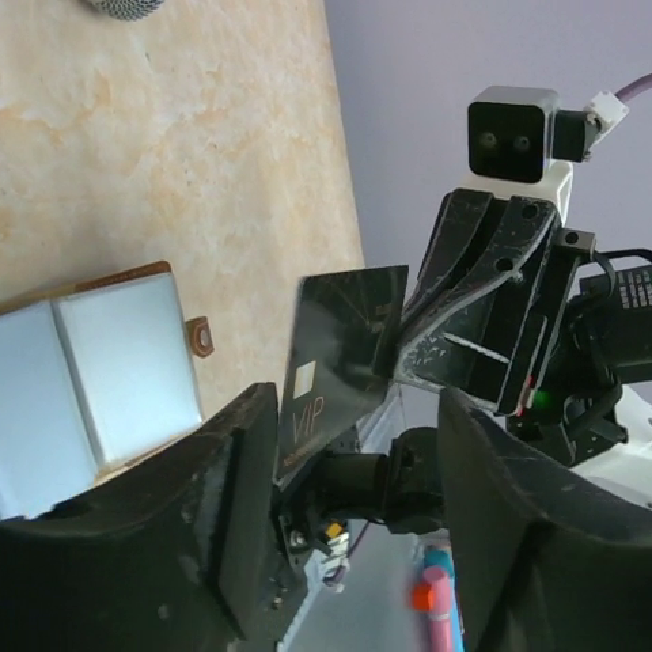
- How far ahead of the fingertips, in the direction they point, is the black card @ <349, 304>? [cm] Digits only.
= 4.3
